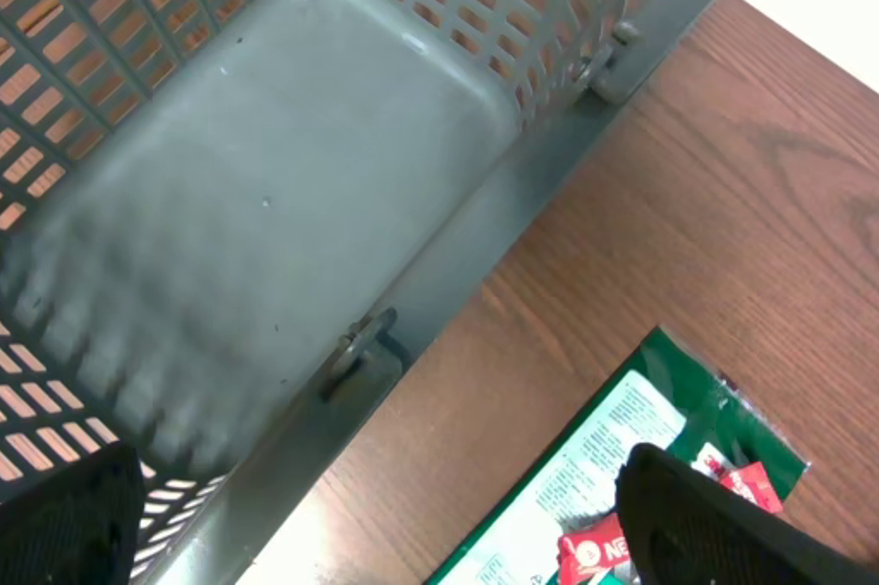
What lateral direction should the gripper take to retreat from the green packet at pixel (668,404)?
Left.
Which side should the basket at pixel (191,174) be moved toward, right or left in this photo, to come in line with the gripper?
Right.
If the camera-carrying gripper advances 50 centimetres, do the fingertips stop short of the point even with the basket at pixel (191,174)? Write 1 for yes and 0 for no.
0
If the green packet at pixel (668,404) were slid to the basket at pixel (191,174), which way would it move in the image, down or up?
Up.
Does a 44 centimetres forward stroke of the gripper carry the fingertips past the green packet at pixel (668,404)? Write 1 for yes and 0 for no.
1
